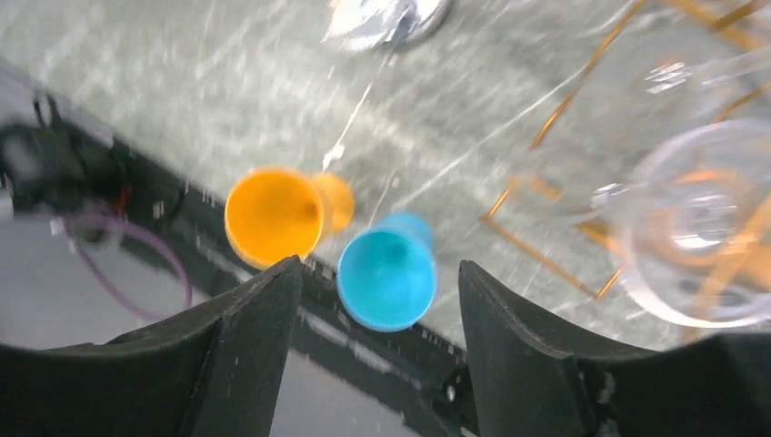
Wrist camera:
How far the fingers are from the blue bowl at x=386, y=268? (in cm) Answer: about 25.0 cm
